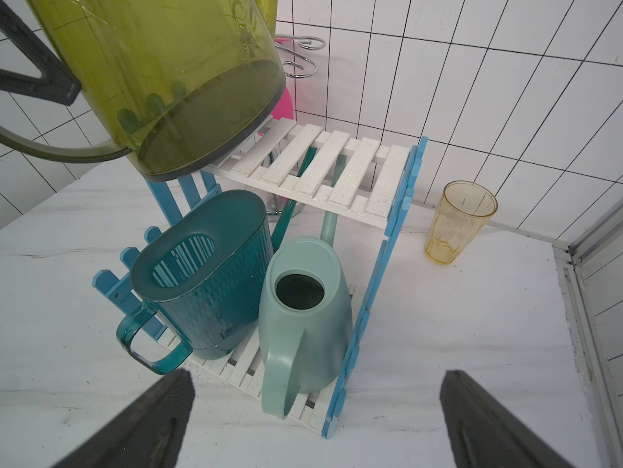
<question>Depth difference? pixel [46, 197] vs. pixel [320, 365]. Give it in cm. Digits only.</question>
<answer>33.7</answer>
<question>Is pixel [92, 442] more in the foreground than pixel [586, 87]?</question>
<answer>yes</answer>
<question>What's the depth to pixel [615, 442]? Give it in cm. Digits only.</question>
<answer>34.8</answer>
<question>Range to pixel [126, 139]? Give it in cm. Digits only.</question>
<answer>19.3</answer>
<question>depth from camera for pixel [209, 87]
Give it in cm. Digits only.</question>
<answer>18.7</answer>
